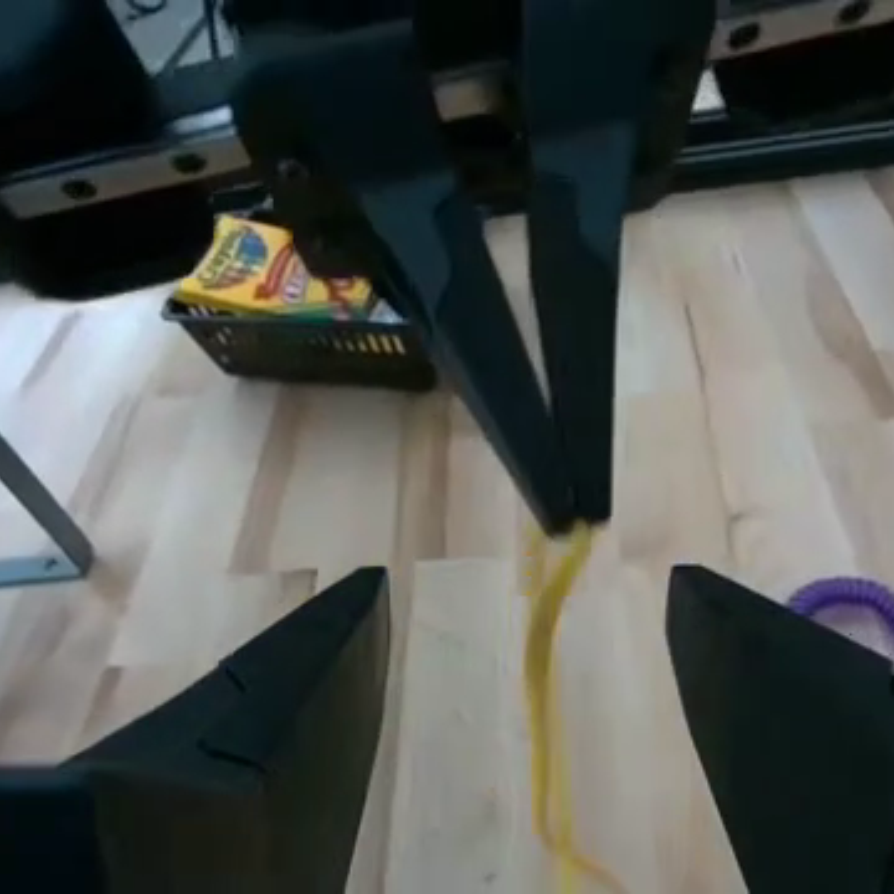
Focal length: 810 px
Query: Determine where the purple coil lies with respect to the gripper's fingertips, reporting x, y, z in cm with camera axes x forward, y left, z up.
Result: 18.4, -12.8, -3.2
